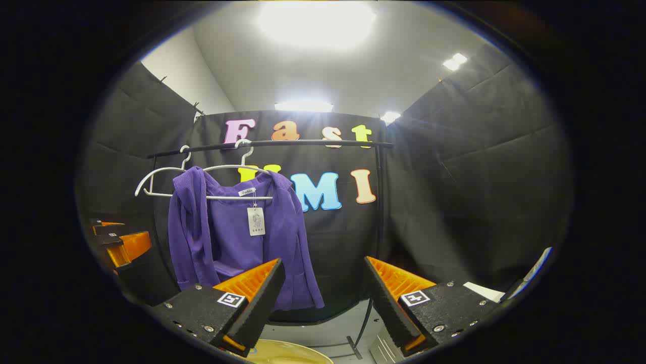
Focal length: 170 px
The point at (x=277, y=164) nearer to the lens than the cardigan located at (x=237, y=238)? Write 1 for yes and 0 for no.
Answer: 0
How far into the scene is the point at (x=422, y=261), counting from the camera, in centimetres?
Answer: Estimated at 75.4 cm.
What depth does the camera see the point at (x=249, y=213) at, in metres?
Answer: I'd estimate 0.408 m.
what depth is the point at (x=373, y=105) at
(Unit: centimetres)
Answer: About 247.4 cm from the camera.
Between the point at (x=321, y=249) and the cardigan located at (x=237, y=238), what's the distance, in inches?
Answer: That's roughly 30.1 in.
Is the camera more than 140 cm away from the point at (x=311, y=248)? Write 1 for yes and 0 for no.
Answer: 0
